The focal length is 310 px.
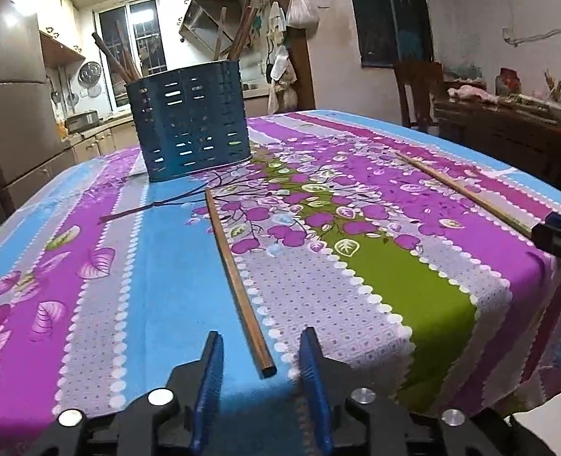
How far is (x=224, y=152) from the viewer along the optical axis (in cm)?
39.3

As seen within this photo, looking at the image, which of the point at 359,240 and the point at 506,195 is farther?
the point at 506,195

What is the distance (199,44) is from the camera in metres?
2.947

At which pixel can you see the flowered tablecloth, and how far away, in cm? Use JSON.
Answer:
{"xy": [160, 277], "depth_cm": 18.8}

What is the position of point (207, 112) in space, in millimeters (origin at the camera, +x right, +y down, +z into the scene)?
(-90, -149, 363)

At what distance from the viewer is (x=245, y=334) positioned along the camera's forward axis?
13.9 centimetres

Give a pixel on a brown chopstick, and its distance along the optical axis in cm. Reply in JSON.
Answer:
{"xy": [232, 267], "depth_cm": 18.4}

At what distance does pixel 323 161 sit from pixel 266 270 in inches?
8.89

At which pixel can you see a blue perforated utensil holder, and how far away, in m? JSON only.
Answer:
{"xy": [191, 118], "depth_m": 0.360}

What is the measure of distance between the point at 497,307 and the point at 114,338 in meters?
0.218

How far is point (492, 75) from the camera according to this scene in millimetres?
1609

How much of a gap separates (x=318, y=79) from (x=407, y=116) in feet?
2.278

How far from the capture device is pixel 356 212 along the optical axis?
0.241 metres

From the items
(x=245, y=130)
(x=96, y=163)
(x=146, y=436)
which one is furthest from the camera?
(x=96, y=163)

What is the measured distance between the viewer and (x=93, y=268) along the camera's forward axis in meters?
0.209

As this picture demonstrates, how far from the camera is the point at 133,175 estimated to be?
1.465ft

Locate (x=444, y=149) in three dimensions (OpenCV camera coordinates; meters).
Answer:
(0.244, -0.121, 0.403)

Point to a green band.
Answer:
[394,272]

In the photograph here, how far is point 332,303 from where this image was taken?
0.153 metres

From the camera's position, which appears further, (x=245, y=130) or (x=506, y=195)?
(x=245, y=130)

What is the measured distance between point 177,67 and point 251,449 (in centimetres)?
382.3
